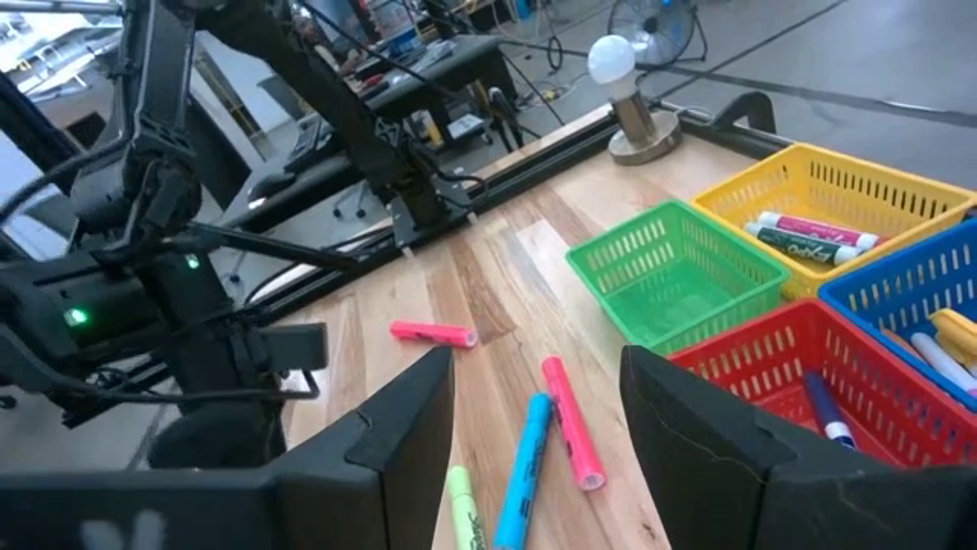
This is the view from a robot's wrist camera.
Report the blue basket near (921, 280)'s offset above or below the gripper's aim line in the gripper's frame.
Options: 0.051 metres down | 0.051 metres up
0.051 metres down
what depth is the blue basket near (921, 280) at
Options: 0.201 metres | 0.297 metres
0.297 metres
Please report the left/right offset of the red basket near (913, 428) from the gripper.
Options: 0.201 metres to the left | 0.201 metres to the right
0.201 metres to the right
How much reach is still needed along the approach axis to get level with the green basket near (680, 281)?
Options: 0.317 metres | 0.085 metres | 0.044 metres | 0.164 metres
0.317 metres
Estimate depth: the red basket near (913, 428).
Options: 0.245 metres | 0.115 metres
0.245 metres
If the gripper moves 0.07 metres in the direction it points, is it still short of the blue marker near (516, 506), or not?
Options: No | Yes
Yes
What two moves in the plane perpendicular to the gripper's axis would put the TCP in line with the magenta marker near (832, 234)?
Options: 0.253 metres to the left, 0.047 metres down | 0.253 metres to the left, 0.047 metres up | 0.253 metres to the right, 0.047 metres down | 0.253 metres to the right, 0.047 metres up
0.253 metres to the right, 0.047 metres down
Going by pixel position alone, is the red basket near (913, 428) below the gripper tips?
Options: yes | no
yes
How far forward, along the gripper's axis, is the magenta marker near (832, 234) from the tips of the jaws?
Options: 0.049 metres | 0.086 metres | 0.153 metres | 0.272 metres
0.272 metres
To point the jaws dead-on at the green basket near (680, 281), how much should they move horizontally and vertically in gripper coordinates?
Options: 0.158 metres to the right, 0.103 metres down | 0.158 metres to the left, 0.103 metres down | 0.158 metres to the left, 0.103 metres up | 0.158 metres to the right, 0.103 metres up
0.158 metres to the right, 0.103 metres down
